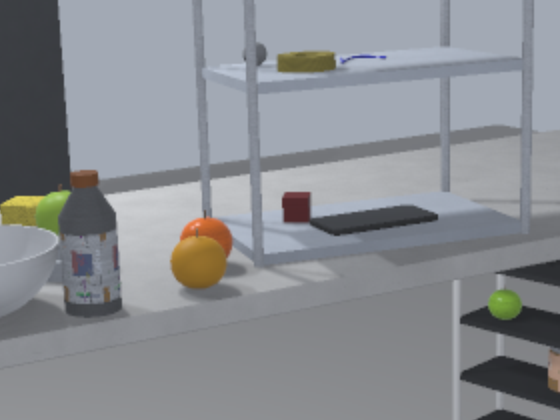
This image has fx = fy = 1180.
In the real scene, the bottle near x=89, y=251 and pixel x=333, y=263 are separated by 0.33m, point to point.
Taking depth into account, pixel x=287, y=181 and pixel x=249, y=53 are 0.56m apart.
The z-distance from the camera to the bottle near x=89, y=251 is 1.23m.
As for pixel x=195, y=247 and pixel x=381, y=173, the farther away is pixel x=381, y=173.
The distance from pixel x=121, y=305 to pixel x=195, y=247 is 0.11m.
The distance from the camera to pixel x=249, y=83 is 1.36m.
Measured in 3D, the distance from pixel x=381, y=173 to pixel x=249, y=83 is 0.61m.
